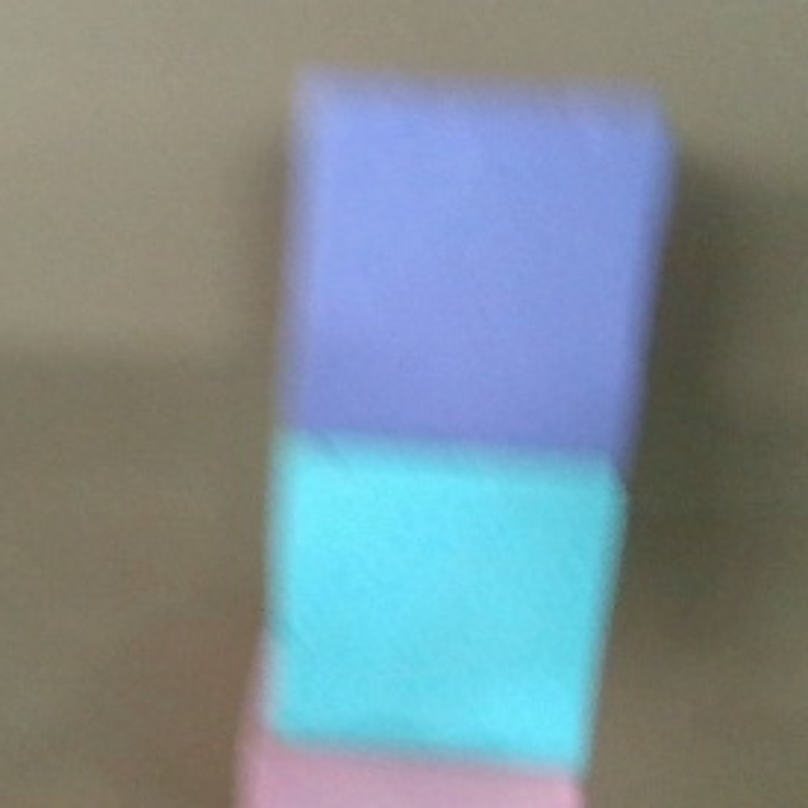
Question: Is the light blue block at pixel [448, 597] too wide for the fingers, given they open to 8.6 centimeters?
Answer: no

Question: i want the purple block at pixel [471, 268] where the light blue block at pixel [448, 597] is. how far left/right, up/down and forward/back in camera terms? Use centimetres.
Answer: 0.2 centimeters to the left, 5.7 centimeters down and 1.4 centimeters forward

